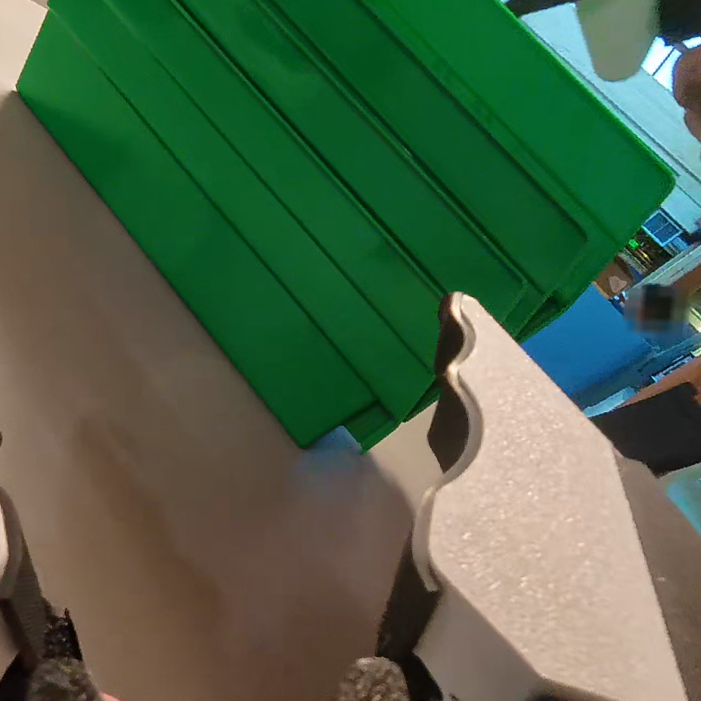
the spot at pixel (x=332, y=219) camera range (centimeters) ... 27.2
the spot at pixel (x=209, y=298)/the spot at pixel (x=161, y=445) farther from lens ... spot at pixel (x=209, y=298)
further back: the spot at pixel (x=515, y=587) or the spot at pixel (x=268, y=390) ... spot at pixel (x=268, y=390)
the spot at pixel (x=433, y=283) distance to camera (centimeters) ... 26.4
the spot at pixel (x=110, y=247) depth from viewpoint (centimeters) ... 28.9
